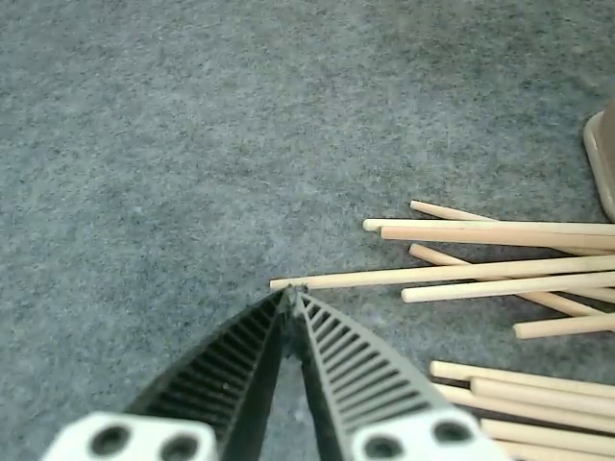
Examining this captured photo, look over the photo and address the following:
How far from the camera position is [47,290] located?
7.92 inches

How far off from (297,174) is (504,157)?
3.83 inches

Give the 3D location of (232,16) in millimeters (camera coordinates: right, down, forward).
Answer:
(-49, -140, 283)

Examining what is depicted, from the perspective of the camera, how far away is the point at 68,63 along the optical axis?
0.281 meters

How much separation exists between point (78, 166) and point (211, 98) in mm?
82

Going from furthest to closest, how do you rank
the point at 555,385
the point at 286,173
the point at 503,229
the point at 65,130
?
the point at 65,130 > the point at 286,173 > the point at 503,229 > the point at 555,385

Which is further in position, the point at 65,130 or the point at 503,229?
the point at 65,130

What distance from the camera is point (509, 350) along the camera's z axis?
162 mm

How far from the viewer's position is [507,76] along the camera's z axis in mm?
227

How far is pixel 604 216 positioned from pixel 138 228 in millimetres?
209

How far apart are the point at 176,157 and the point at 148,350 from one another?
0.334 ft

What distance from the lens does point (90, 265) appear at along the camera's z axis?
0.671 ft

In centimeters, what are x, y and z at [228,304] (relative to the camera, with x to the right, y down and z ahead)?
(-3.4, 3.1, 18.6)

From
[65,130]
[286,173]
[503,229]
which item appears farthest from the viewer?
[65,130]

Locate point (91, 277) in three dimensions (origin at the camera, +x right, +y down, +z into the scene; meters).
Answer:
(-0.100, 0.020, 0.201)

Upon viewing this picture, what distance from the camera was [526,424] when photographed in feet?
0.492

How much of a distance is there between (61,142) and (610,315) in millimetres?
276

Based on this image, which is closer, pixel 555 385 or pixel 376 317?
pixel 555 385

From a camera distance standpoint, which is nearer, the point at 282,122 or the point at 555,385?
the point at 555,385

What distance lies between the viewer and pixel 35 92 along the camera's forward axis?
10.67 inches

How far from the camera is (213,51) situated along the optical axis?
268 mm

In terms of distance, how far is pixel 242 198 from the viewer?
212mm
